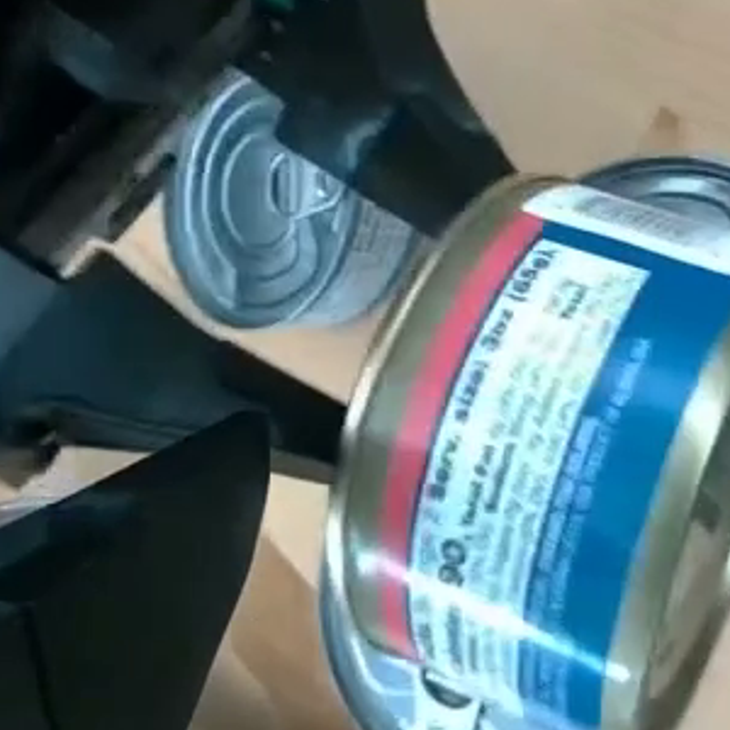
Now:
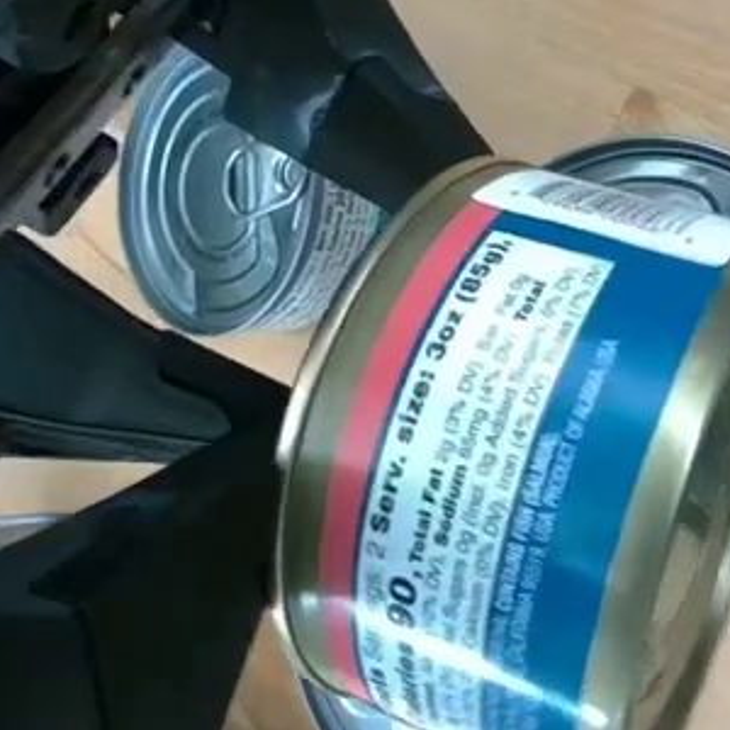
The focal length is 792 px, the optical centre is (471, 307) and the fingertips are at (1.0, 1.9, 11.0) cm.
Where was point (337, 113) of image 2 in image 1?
[384, 141]
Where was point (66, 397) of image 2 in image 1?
[141, 398]
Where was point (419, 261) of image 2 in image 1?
[475, 265]
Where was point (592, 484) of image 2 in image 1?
[625, 464]
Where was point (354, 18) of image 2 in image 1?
[404, 58]
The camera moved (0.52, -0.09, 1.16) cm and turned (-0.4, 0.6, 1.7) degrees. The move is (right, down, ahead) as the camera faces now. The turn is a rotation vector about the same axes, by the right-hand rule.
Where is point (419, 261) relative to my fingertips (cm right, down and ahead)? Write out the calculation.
Match in image 1: (475, 265)
Lens distortion: small
With the camera's turn undone = (475, 265) rotated by (0.4, -0.6, -1.7) degrees = (465, 259)
Disparity in x = 465 - 419 = 46 px
Pixels from centre = 465 - 471 = -6 px
Depth = (focal length * move right - pixels from centre * move ahead) / disparity = (792 * 0.52 - (-6) * 1.16) / 46 = (411.84 - (-6.96)) / 46 = 418.8 / 46 = 9.1 cm
Right of the camera = (x - centre x) * depth / focal length = (419 - 471) * 9.1 / 792 = -0.6 cm
Down from the camera = (y - centre y) * depth / focal length = (261 - 307) * 9.1 / 792 = -0.5 cm
From the fingertips = (right, down, depth) - fingertips = (-0.6, -0.5, 9.1) - (1.0, 1.9, 11.0) = (-1.6, -2.4, -1.9) cm
If I closed now, would that point be between the fingertips? no
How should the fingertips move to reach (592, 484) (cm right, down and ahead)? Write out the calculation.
Match in image 1: (625, 464)
Lens distortion: small
With the camera's turn undone = (625, 464) rotated by (0.4, -0.6, -1.7) degrees = (621, 453)
Disparity in y = 453 - 484 = -31 px
Pixels from centre = 453 - 307 = 146 px
Depth = (focal length * move down - pixels from centre * move ahead) / disparity = (792 * (-0.09) - 146 * 1.16) / (-31) = (-71.28 - 169.36) / (-31) = -240.64 / (-31) = 7.8 cm
Right of the camera = (x - centre x) * depth / focal length = (592 - 471) * 7.8 / 792 = 1.2 cm
Down from the camera = (y - centre y) * depth / focal length = (484 - 307) * 7.8 / 792 = 1.7 cm
From the fingertips = (right, down, depth) - fingertips = (1.2, 1.7, 7.8) - (1.0, 1.9, 11.0) = (0.2, -0.2, -3.2) cm
If I closed now, would that point be between the fingertips? maybe
